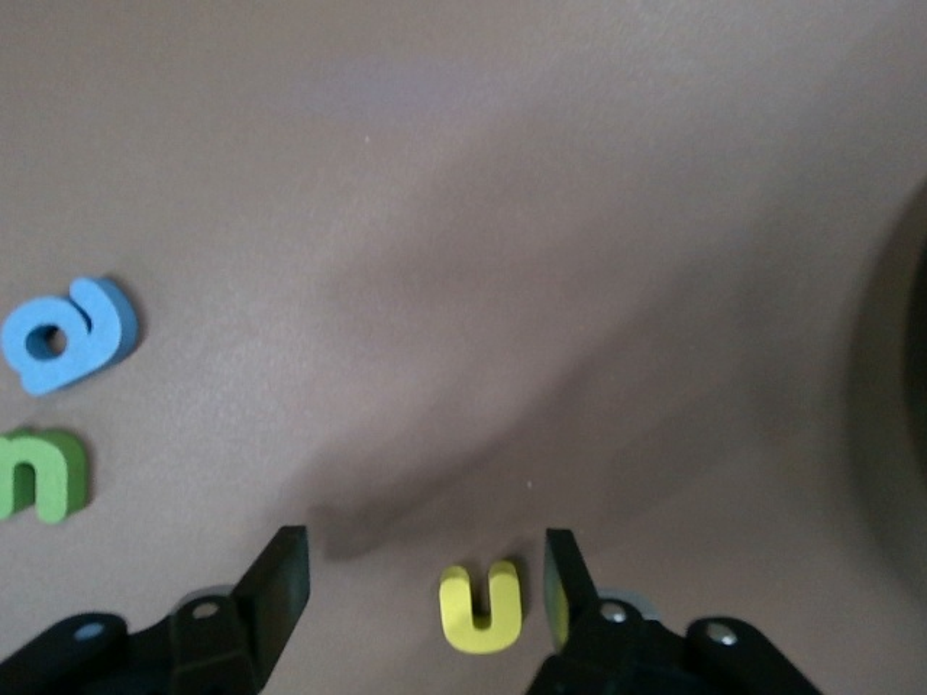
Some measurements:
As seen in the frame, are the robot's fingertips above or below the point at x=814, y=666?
above
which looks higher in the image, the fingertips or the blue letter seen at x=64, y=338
the blue letter seen at x=64, y=338
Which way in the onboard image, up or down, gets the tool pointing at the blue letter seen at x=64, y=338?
up
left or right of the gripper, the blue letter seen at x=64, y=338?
left
